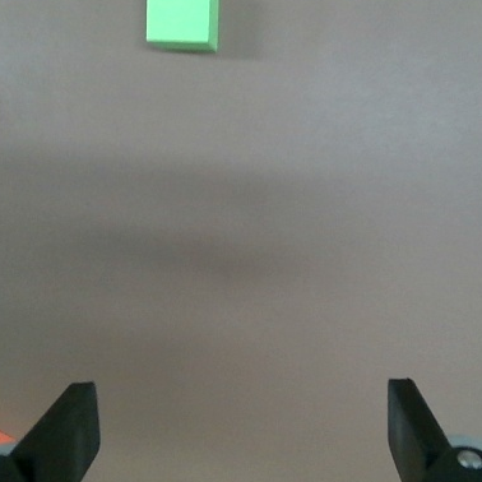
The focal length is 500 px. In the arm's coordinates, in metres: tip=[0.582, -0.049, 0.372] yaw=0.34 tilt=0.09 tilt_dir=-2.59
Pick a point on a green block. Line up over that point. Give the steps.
Green block: pixel (181, 0)
Going straight down, the gripper lands at: (295, 214)
Gap right in the picture ≈ -0.100 m
Gap up in the picture ≈ 0.212 m
Picture right, in the arm's axes = (cos(yaw), sin(yaw)) = (cos(0.34), sin(0.34)) = (0.943, 0.333)
Picture up, in the arm's axes = (-sin(yaw), cos(yaw)) = (-0.333, 0.943)
Move = gap right * picture right + gap up * picture up = -0.100 * (0.943, 0.333) + 0.212 * (-0.333, 0.943) = (-0.165, 0.167) m
Goal = tip + move = (0.582, -0.049) + (-0.165, 0.167) = (0.417, 0.118) m
Distance to move = sqrt((-0.165)^2 + 0.167^2) = 0.235 m
Already lined up (within 0.02 m)? 0.235 >= 0.02, so no
